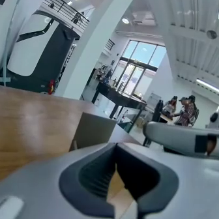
Say whether the spot at (115, 63) is located less than 3 meters from the camera that shot this. -> no
Is the holder near (94, 131) nearer to the point the photo was taken from than the spot at (46, 73)? -> yes
Between the spot at (50, 61) and the spot at (46, 115), what's closest to the camera? -> the spot at (46, 115)
how far is the spot at (115, 63) from the spot at (23, 111) in real life -> 7.006 meters
